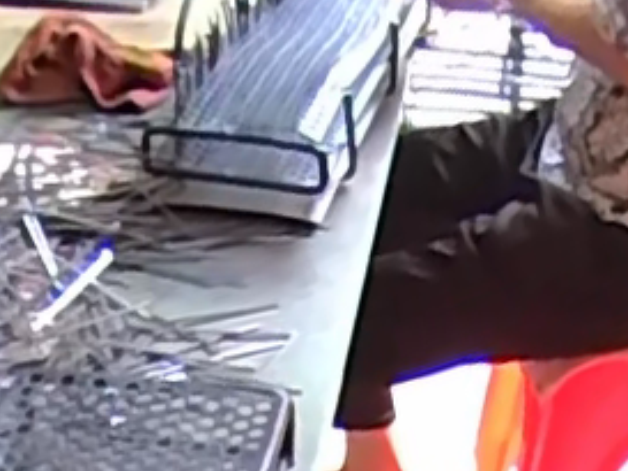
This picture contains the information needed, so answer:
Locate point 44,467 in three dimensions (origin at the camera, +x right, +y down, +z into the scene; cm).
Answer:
(-12.6, 10.9, 59.8)

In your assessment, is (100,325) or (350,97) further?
(350,97)

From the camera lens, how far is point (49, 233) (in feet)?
3.228

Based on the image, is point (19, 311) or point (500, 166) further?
point (500, 166)

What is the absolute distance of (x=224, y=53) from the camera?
3.866ft

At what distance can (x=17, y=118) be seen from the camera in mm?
1247

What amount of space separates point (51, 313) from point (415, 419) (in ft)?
2.747

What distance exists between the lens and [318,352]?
87.7 centimetres

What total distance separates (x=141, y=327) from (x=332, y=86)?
0.331m

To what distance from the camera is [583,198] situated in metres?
1.176

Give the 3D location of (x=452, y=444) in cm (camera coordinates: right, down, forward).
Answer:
(18.3, 27.7, 169.9)

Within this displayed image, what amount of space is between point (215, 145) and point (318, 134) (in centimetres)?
8.5

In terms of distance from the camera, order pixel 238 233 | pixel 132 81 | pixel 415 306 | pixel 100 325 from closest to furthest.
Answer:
pixel 100 325 → pixel 238 233 → pixel 415 306 → pixel 132 81

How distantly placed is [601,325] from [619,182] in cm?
12.8

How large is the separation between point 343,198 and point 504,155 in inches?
12.87

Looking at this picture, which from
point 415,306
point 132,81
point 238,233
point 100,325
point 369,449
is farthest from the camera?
point 369,449

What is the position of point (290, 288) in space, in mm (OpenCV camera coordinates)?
(-17, 39, 953)

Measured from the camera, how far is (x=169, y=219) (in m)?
1.043

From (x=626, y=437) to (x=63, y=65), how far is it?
0.679 metres

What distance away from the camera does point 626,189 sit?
1129 millimetres

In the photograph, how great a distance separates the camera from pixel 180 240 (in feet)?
3.345

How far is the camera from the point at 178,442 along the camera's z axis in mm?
630
